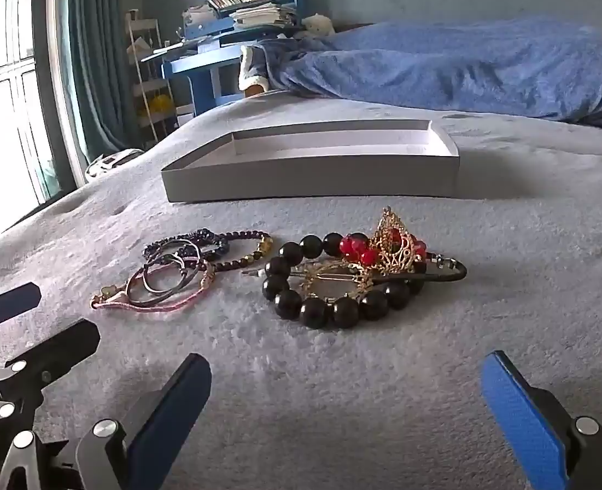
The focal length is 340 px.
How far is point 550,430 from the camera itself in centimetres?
5.3

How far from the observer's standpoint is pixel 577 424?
52mm

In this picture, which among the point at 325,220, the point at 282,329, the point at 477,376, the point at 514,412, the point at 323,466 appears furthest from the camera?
the point at 325,220

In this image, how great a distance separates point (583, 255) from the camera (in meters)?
0.17

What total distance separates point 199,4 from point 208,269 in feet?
7.36

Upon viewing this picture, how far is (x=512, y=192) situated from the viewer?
0.27 metres

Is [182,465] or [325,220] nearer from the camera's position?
[182,465]

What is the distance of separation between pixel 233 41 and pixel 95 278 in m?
1.59

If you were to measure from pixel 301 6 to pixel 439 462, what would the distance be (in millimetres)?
1988

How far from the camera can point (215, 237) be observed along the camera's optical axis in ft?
0.81

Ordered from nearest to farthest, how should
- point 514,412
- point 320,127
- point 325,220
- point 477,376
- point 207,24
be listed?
point 514,412, point 477,376, point 325,220, point 320,127, point 207,24

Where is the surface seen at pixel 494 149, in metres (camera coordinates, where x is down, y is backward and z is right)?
(-0.143, -0.417, 0.275)

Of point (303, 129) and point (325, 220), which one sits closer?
point (325, 220)

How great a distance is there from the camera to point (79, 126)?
160.7 cm

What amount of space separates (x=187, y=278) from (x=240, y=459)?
12.9 centimetres

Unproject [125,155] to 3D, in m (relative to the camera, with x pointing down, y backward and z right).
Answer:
(-0.492, -1.615, -0.966)

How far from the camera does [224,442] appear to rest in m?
0.10

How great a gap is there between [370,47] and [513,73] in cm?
56.4

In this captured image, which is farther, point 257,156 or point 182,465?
point 257,156

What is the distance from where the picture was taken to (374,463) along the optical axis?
0.09 m

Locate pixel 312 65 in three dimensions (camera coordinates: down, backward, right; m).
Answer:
(-0.624, -1.055, 0.024)

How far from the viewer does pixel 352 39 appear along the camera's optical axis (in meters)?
1.21

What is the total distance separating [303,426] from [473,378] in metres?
0.07
